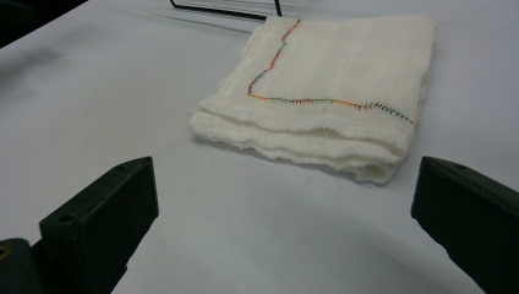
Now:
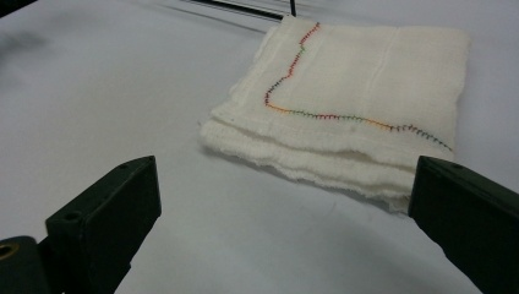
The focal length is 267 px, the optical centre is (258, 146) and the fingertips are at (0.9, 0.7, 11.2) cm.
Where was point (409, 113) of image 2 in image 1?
[376, 92]
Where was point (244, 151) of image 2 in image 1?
[228, 136]
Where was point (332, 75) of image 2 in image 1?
[309, 64]
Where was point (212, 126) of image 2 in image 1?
[200, 116]
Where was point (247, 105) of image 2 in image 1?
[232, 96]
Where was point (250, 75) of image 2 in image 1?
[236, 70]
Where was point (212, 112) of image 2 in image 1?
[200, 103]
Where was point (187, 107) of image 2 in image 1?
[181, 103]
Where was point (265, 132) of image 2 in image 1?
[245, 118]
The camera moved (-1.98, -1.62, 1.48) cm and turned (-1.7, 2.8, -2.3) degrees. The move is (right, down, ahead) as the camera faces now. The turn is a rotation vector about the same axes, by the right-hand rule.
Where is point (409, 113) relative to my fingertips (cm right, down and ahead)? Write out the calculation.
Match in image 1: (376, 92)
Lens distortion: small
Corrected for the turn = (376, 92) rotated by (1.7, -2.8, 2.3) degrees = (364, 89)
Parallax in x = 364 - 409 = -45 px
Pixels from centre = 364 - 258 = 106 px
Depth = (focal length * move right - pixels from centre * move ahead) / parallax = (267 * (-1.98) - 106 * 1.48) / (-45) = (-528.66 - 156.88) / (-45) = -685.54 / (-45) = 15.2 cm
Right of the camera = (x - centre x) * depth / focal length = (409 - 258) * 15.2 / 267 = 8.6 cm
Down from the camera = (y - centre y) * depth / focal length = (113 - 146) * 15.2 / 267 = -1.9 cm
Offset = (right, down, depth) - fingertips = (8.6, -1.9, 15.2) - (0.9, 0.7, 11.2) = (7.7, -2.6, 4.0) cm
Would closing now pinch that exact spot? no
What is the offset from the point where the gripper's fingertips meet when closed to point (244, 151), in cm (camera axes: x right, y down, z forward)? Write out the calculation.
Match in image 1: (228, 136)
Lens distortion: small
Corrected for the turn = (228, 136) rotated by (1.7, -2.8, 2.3) degrees = (215, 126)
Parallax in x = 215 - 244 = -29 px
Pixels from centre = 215 - 258 = -43 px
Depth = (focal length * move right - pixels from centre * move ahead) / parallax = (267 * (-1.98) - (-43) * 1.48) / (-29) = (-528.66 - (-63.64)) / (-29) = -465.02 / (-29) = 16.0 cm
Right of the camera = (x - centre x) * depth / focal length = (244 - 258) * 16.0 / 267 = -0.8 cm
Down from the camera = (y - centre y) * depth / focal length = (151 - 146) * 16.0 / 267 = 0.3 cm
Offset = (right, down, depth) - fingertips = (-0.8, 0.3, 16.0) - (0.9, 0.7, 11.2) = (-1.7, -0.4, 4.8) cm
Would closing now pinch that exact spot? no
